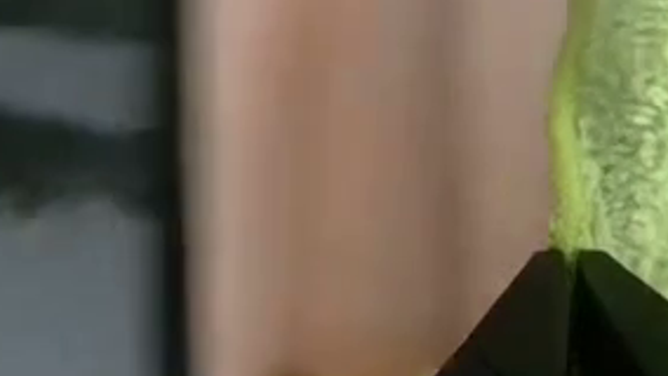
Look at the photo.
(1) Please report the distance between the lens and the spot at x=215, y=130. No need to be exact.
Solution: approximately 11 inches
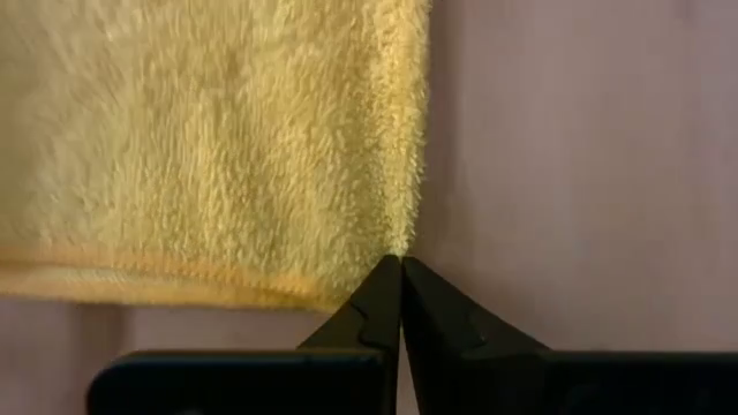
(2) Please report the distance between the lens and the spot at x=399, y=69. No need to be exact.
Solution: approximately 4 inches
